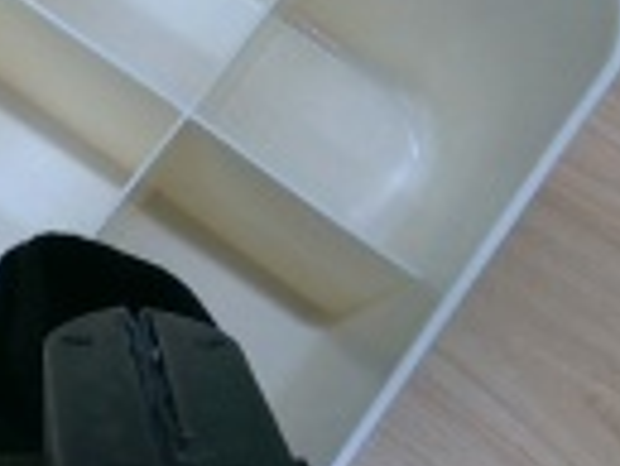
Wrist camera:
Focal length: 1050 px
Is it the point at (579, 165) or the point at (228, 218) that's closer to the camera? Answer: The point at (228, 218).
